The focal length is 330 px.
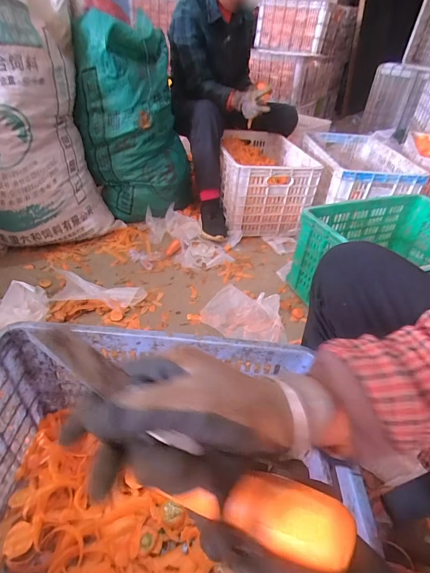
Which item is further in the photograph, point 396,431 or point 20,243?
point 20,243

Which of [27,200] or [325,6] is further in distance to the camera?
[325,6]

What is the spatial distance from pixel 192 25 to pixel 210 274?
0.994m

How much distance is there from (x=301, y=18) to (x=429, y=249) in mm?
1946

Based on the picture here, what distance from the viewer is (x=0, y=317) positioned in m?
0.778

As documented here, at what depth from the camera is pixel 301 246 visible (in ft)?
3.241

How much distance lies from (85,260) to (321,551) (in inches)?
42.24

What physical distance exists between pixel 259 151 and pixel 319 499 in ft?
5.084

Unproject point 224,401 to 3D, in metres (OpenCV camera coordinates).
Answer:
(0.006, 0.069, 0.197)

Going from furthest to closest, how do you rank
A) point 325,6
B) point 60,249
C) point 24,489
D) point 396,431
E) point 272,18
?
1. point 272,18
2. point 325,6
3. point 60,249
4. point 24,489
5. point 396,431

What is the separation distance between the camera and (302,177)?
1202 millimetres

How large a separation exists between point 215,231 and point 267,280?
0.998 ft

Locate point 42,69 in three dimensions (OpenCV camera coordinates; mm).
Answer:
(-473, -596, 904)

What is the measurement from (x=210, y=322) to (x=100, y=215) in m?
0.635

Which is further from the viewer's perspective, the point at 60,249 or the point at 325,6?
the point at 325,6

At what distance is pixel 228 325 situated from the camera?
0.885m

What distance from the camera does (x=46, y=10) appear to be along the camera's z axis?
905mm

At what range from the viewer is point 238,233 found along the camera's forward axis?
1.271m

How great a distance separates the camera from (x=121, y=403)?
19.2cm

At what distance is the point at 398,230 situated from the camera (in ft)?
3.736

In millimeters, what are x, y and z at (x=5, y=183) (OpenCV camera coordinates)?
(-612, -301, 961)

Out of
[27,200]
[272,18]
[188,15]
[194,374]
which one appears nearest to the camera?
[194,374]

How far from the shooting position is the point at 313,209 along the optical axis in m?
0.952
